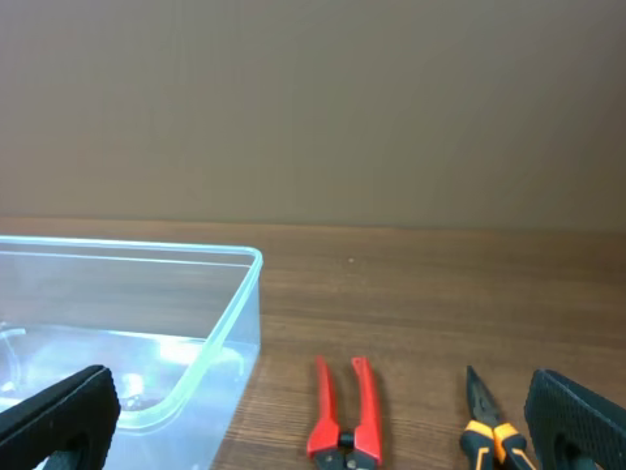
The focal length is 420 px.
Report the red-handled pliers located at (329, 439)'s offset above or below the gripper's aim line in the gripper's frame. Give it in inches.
down: 6.9 inches
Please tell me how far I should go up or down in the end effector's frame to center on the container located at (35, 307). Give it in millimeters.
down: 172 millimeters
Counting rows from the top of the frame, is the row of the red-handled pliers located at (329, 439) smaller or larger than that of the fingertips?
larger
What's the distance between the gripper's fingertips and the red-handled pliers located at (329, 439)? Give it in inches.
8.6 inches
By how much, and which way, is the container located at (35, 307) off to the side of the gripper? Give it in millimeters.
left: 292 millimeters
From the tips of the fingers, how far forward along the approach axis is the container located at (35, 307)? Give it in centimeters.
28.0 centimeters
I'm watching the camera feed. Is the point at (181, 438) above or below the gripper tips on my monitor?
below
